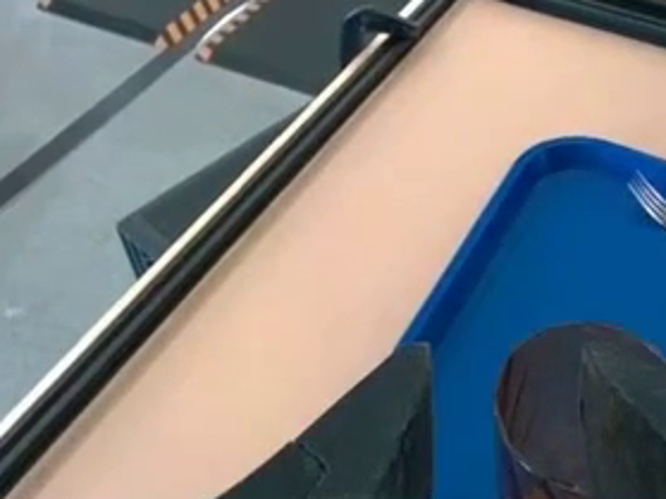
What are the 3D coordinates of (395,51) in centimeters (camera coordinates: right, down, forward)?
(7.1, -22.1, 86.0)

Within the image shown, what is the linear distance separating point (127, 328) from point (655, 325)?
1.327 ft

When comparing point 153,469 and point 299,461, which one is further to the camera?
point 153,469

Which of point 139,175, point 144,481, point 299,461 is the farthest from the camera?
point 139,175

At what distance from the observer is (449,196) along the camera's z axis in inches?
27.53

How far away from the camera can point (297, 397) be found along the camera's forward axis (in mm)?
561

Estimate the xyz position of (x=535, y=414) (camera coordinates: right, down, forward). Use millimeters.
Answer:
(108, 87, 400)

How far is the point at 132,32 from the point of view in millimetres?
2383

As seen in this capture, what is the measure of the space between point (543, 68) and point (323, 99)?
25.6 cm

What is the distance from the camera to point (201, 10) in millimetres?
2454

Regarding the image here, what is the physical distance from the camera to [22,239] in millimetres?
1839

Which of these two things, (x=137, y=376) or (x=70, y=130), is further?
(x=70, y=130)

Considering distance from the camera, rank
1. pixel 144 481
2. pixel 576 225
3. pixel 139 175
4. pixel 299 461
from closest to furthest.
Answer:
1. pixel 299 461
2. pixel 144 481
3. pixel 576 225
4. pixel 139 175

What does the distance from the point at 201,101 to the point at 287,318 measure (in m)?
1.628

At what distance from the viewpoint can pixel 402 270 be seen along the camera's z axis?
2.103 feet

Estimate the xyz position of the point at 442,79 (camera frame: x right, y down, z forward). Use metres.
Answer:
(0.120, -0.183, 0.824)

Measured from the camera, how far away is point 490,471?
20.03 inches

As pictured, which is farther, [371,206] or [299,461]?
[371,206]

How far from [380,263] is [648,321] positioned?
0.223m

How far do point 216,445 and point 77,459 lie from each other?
0.290 ft

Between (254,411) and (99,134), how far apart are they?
5.446 ft

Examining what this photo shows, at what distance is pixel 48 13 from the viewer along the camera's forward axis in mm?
2473

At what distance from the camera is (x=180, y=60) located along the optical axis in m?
2.279
